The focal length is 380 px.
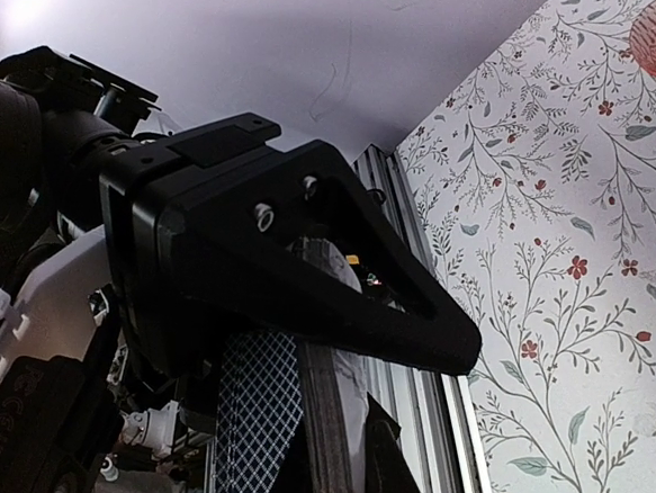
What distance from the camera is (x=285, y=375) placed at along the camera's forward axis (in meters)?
0.093

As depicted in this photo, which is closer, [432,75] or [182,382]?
[182,382]

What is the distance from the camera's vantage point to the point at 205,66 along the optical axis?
21.56 inches

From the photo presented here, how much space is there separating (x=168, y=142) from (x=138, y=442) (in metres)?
1.029

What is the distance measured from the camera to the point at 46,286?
7.8 centimetres

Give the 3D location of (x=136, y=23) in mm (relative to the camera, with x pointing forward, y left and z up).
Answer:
(484, 306, 350)

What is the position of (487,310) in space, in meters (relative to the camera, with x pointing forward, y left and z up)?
(0.326, -0.145, -0.058)

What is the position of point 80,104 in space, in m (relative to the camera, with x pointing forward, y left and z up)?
(0.163, 0.130, 0.074)

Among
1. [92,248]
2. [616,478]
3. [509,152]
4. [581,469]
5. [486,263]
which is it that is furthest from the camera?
[509,152]

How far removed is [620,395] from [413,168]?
396 millimetres

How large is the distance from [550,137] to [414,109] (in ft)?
0.993

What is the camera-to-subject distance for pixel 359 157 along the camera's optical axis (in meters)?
0.669

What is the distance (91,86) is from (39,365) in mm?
159

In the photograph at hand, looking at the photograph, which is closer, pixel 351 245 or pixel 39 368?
pixel 39 368

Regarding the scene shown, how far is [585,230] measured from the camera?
0.268 metres

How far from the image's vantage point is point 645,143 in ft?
0.782

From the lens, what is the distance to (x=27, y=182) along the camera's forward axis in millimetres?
108

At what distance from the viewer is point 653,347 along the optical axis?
18.7 cm

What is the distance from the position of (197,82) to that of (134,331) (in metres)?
0.566

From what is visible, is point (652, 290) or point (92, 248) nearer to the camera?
point (92, 248)

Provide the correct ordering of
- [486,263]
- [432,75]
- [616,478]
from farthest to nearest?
[432,75], [486,263], [616,478]

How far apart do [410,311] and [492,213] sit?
304 mm

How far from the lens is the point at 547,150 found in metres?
0.332
